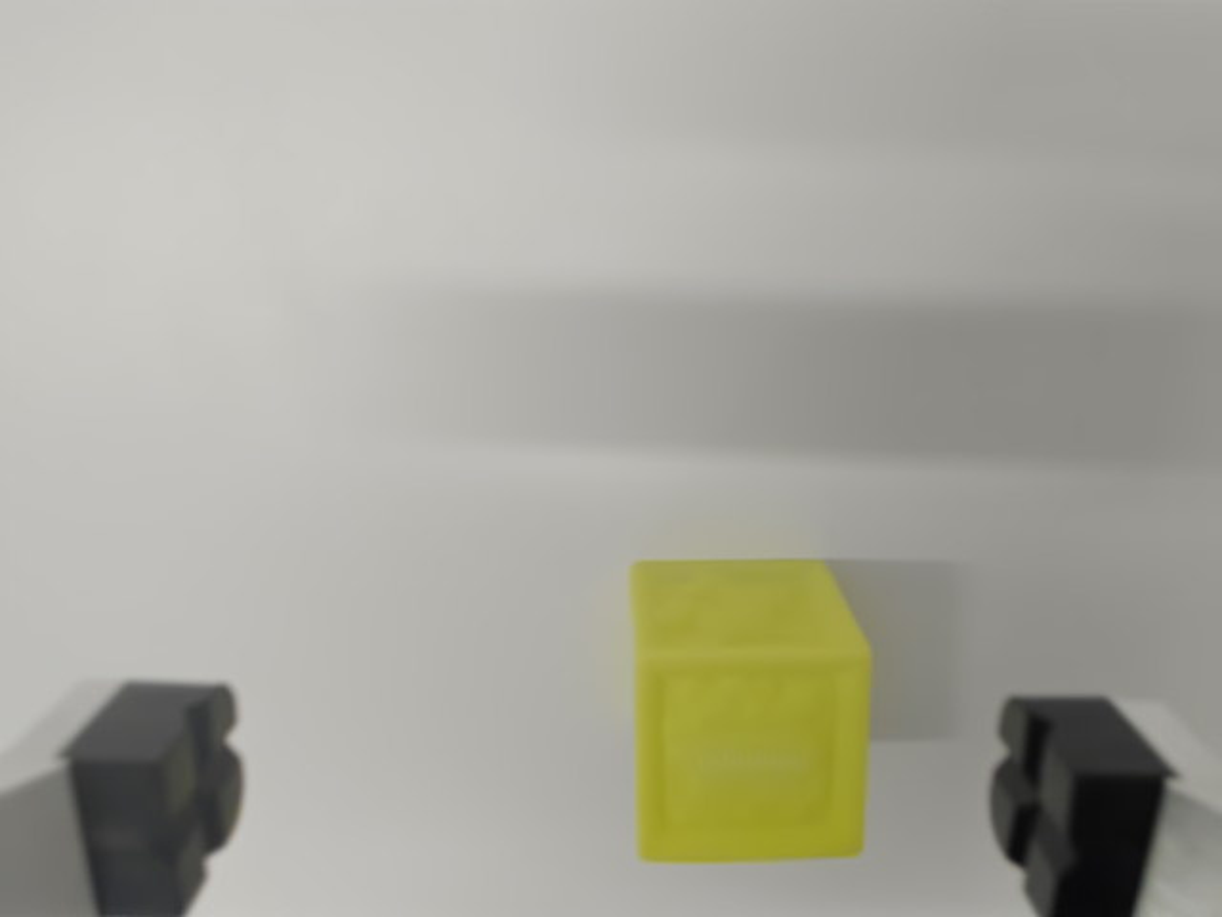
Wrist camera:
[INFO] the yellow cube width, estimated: 53 mm.
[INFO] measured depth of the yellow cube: 220 mm.
